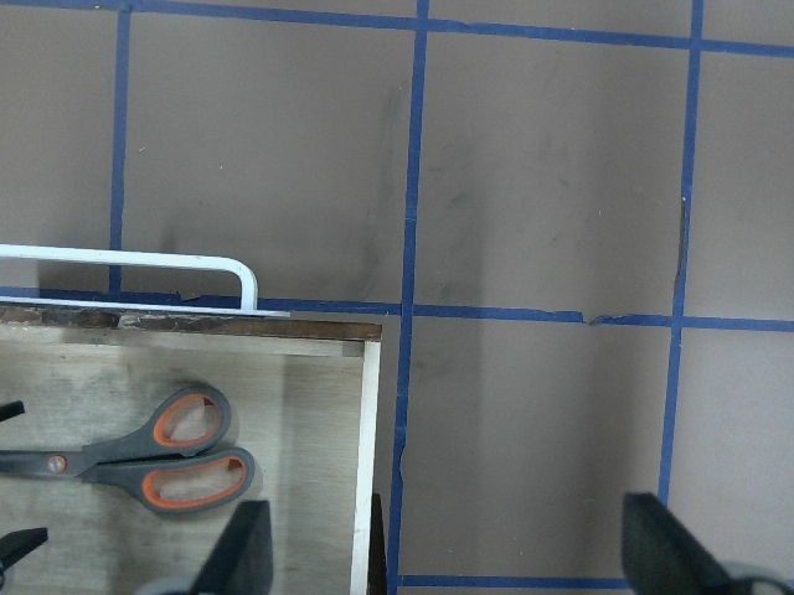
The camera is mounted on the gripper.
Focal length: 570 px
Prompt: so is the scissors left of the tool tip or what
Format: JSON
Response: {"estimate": true}

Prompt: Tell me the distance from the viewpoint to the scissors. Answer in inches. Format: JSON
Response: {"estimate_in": 14.3}

